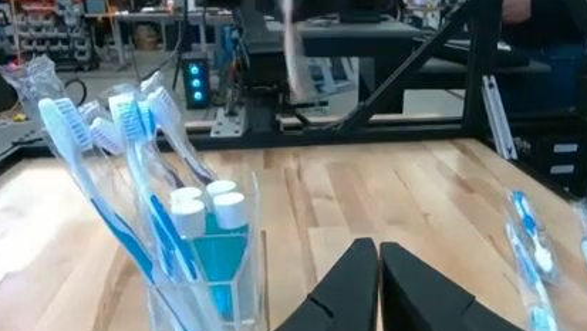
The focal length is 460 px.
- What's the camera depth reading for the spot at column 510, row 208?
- 20.0 inches
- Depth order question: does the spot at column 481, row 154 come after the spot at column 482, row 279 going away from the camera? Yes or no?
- yes
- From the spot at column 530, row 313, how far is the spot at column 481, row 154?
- 15.4 inches
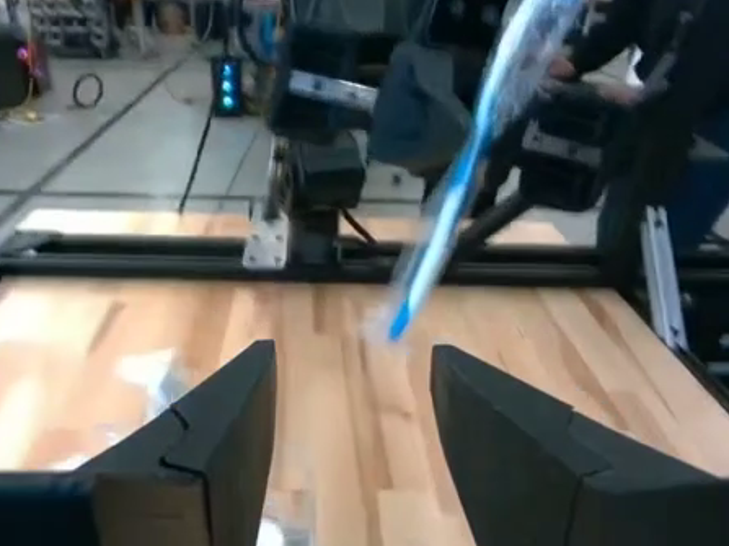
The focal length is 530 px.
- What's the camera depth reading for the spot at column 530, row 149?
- 11.8 inches
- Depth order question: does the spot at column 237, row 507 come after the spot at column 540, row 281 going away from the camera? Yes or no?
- no
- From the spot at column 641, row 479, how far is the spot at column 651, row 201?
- 24.4 inches
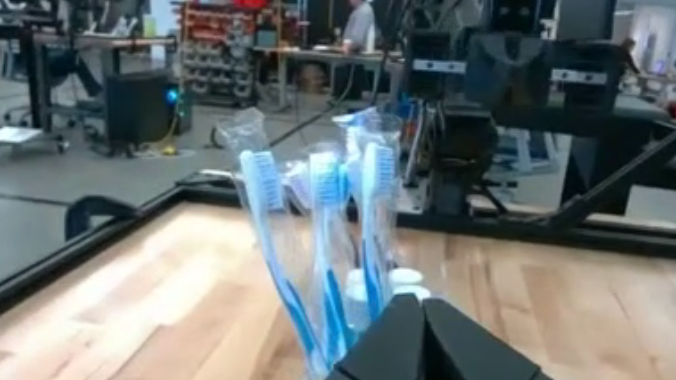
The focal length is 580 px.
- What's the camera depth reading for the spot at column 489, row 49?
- 19.4 inches
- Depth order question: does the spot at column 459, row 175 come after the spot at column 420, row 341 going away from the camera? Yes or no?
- yes
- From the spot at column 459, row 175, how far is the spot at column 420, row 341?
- 26.3 inches
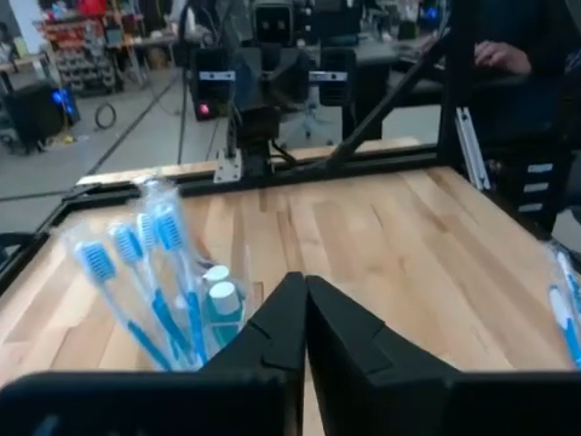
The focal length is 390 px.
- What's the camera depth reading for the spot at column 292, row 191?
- 29.0 inches
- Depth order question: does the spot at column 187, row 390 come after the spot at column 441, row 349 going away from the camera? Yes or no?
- no
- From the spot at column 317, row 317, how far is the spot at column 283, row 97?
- 16.2 inches
